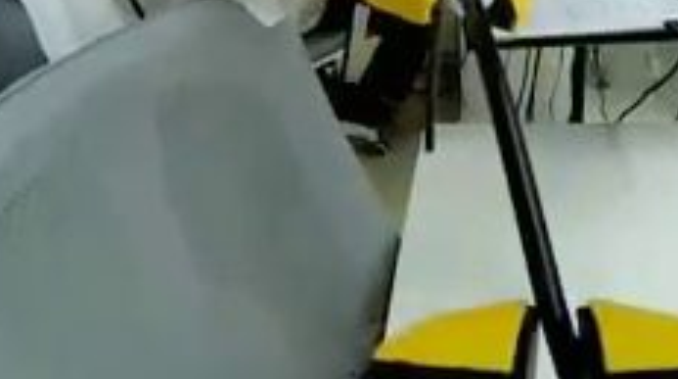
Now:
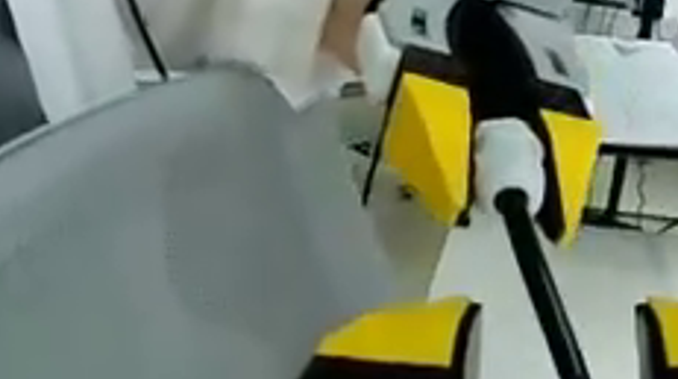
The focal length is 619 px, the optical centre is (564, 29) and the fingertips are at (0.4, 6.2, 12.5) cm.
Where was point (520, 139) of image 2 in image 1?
out of view
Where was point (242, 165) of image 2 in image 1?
[224, 83]
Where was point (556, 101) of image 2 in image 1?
out of view
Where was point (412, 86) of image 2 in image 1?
out of view
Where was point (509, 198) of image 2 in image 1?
out of view
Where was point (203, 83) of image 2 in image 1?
[182, 13]
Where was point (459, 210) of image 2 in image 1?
[431, 5]
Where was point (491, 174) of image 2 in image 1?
out of view
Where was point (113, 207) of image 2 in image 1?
[113, 131]
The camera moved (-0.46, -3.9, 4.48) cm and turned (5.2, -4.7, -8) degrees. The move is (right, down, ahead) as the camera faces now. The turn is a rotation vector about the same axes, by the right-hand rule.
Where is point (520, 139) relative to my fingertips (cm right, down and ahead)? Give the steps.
In image 1: out of view, so can't triangulate
Depth ≈ 17.2 cm
Right of the camera = (x − centre x) × depth ÷ focal length = (520 − 564) × 17.2 ÷ 619 = -1.2 cm
Down from the camera = (y − centre y) × depth ÷ focal length = (139 − 29) × 17.2 ÷ 619 = 3.1 cm
Offset = (right, down, depth) − fingertips = (-1.2, 3.1, 17.2) − (0.4, 6.2, 12.5) = (-1.6, -3.1, 4.7) cm
Between the fingers? no
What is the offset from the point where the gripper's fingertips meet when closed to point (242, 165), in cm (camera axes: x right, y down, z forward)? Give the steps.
In image 1: (224, 83)
Lens distortion: too large to triangulate
Depth ≈ 31.3 cm
Right of the camera ≈ -18.4 cm
Down from the camera ≈ 7.8 cm
Offset = (right, down, depth) − fingertips = (-18.4, 7.8, 31.3) − (0.4, 6.2, 12.5) = (-18.8, 1.6, 18.8) cm
Between the fingers? no
